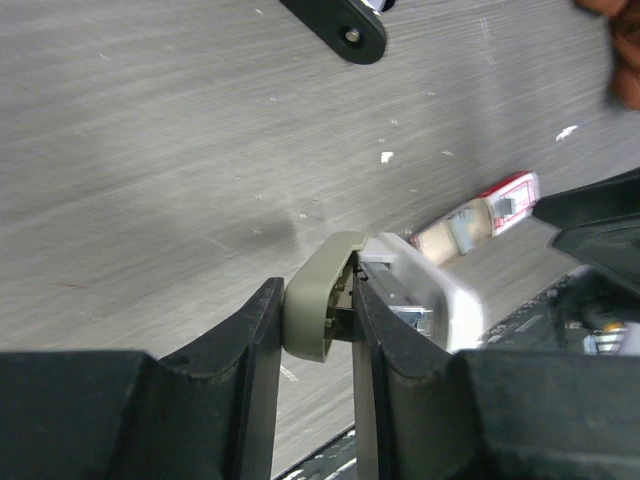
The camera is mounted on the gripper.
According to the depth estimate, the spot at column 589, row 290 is 0.441 m from the camera.
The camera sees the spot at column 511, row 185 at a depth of 0.354 m.
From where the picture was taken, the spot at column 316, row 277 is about 0.137 m away.
